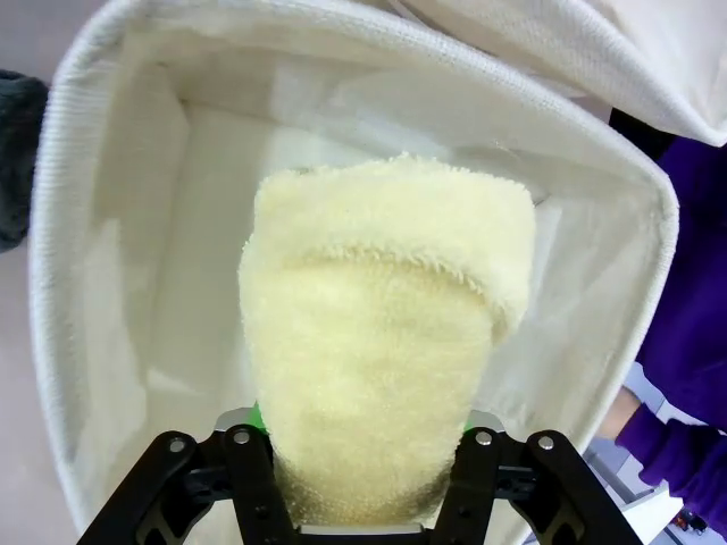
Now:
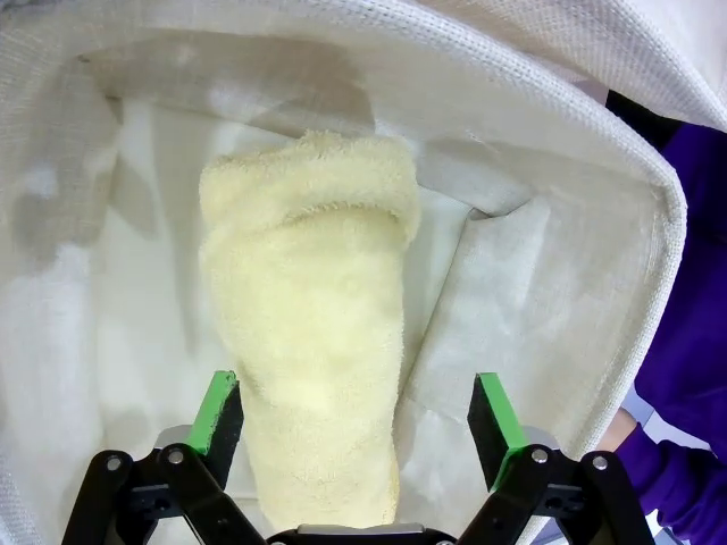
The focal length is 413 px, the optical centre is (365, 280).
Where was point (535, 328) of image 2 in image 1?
[550, 314]
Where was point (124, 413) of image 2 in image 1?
[172, 391]
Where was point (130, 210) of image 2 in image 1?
[193, 202]
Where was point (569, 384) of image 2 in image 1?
[580, 361]
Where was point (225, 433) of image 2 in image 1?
on the gripper
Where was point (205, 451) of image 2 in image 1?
on the gripper
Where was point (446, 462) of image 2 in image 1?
hidden
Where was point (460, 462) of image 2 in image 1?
hidden
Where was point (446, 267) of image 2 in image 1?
hidden
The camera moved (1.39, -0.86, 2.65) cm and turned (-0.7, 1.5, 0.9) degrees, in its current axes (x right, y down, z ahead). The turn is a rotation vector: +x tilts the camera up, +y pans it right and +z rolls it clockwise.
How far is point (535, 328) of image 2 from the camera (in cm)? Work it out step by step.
Same point in image 1: (550, 314)
Lens distortion: too large to triangulate
Depth ≈ 18.4 cm
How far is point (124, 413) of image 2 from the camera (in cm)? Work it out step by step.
Same point in image 1: (172, 391)
Lens distortion: too large to triangulate
Depth ≈ 19.5 cm
